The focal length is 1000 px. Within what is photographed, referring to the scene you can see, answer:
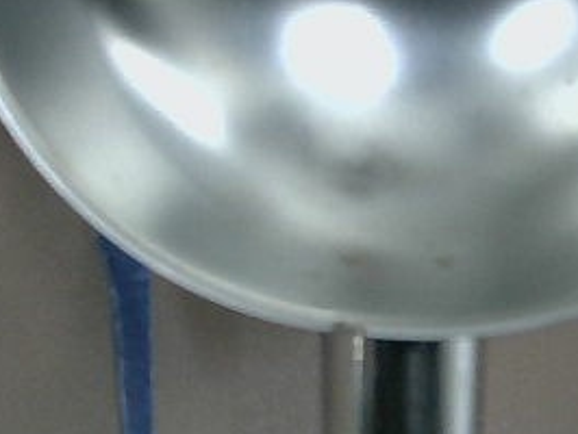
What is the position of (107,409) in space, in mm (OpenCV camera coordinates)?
(-34, 36, 190)

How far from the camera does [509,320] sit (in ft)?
0.369

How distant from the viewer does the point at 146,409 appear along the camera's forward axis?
0.624 feet

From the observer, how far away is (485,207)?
12.7 centimetres

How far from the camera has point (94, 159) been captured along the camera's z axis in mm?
120

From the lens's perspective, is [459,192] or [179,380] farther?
[179,380]

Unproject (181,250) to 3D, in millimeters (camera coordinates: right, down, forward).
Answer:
(-12, 4, 116)

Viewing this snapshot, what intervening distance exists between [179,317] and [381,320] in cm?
8.1

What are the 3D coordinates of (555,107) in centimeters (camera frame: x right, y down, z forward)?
(3.5, -1.4, 13.1)

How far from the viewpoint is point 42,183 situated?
0.169m

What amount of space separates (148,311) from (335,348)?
79 millimetres

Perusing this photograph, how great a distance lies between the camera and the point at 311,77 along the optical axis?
0.433 feet

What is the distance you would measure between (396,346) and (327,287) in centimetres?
1.2

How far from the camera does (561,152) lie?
13.0 cm

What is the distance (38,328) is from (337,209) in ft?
0.256

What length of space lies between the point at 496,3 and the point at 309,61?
0.086ft

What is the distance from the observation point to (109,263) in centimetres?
17.7

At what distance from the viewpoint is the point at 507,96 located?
0.433 ft

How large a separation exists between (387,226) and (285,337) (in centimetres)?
6.5

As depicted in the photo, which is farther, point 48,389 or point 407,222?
point 48,389
